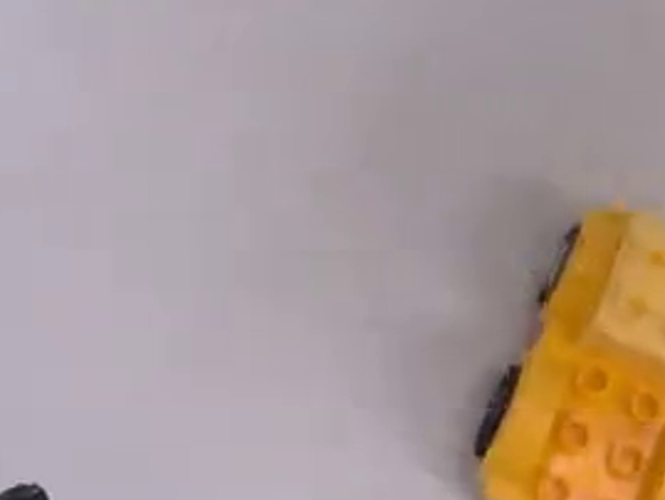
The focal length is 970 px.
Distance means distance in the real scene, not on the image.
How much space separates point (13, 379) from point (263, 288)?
68 millimetres

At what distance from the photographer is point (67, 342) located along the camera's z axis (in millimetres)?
280

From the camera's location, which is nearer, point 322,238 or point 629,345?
point 629,345

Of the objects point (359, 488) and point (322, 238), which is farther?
point (322, 238)

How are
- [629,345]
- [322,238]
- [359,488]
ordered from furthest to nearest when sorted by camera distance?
[322,238], [359,488], [629,345]

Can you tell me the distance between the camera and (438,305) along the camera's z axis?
290mm

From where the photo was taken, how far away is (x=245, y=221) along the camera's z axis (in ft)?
0.973

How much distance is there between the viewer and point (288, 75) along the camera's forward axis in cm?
31.6

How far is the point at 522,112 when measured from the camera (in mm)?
318

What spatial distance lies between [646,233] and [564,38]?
0.331 ft

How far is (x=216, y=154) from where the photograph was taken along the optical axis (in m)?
0.304

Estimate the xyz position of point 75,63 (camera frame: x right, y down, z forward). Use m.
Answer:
(-0.077, -0.058, 0.313)

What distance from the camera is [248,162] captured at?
11.98 inches

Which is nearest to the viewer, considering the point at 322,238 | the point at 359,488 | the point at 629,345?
the point at 629,345

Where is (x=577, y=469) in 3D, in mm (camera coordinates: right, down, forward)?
(64, 58, 251)

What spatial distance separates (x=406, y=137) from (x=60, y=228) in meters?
0.105

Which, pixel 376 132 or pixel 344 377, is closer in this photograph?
pixel 344 377

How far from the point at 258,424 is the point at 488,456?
0.064 meters

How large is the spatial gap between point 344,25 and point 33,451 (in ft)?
0.520

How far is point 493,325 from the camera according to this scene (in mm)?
289

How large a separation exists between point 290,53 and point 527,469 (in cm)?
15.4

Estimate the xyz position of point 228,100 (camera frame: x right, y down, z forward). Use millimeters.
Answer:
(-31, -47, 312)

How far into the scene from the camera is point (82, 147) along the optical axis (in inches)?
11.92
